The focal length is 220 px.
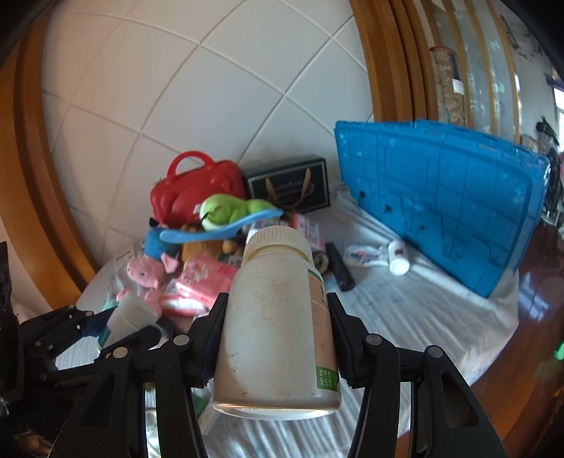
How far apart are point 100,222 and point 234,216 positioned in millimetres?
695

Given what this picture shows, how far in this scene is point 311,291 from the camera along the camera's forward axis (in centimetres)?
9.1

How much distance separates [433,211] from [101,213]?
43.53 inches

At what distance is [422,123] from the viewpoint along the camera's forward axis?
0.589m

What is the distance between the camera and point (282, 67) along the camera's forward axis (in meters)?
0.682

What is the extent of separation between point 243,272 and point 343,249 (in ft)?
1.548

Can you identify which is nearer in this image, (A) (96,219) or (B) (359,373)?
(B) (359,373)

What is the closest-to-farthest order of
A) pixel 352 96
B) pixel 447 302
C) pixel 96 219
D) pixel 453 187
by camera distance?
pixel 453 187 → pixel 447 302 → pixel 96 219 → pixel 352 96

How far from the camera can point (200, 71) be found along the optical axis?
1.962ft

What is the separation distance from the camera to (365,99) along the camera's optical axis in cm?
85.1

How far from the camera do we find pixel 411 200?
1.272 feet

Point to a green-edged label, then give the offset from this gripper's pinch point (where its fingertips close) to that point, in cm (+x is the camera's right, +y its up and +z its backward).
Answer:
(322,334), offset (1.7, -0.1, 5.0)

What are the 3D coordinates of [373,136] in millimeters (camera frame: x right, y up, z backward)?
(219, 240, -425)

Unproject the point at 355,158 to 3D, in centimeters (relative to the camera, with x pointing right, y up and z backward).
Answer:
(21.0, 22.2, -53.1)

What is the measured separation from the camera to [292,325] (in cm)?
7.6

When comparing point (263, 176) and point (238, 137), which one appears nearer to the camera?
point (263, 176)

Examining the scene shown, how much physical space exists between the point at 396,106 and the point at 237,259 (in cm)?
101.2

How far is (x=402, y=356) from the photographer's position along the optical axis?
6.6 cm
